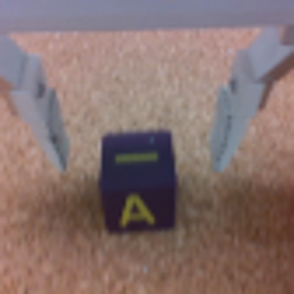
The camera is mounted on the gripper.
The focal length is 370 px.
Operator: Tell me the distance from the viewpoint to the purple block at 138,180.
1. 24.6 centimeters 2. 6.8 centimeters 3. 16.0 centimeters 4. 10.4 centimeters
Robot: 3
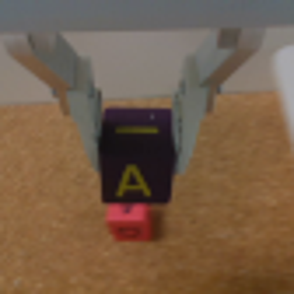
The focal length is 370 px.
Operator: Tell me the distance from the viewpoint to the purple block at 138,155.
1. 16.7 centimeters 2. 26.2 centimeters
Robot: 1
